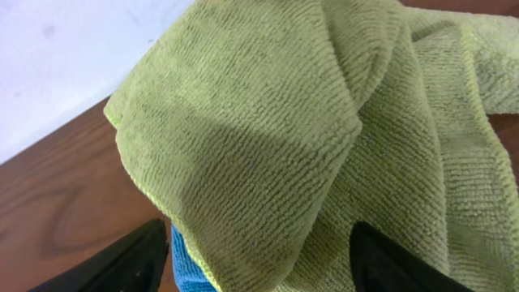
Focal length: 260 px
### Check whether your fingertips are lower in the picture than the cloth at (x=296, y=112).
yes

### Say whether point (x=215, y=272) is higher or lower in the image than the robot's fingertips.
lower

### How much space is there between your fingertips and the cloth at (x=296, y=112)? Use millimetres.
48 millimetres

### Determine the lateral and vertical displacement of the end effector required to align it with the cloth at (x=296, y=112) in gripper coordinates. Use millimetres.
right 13 millimetres, up 46 millimetres

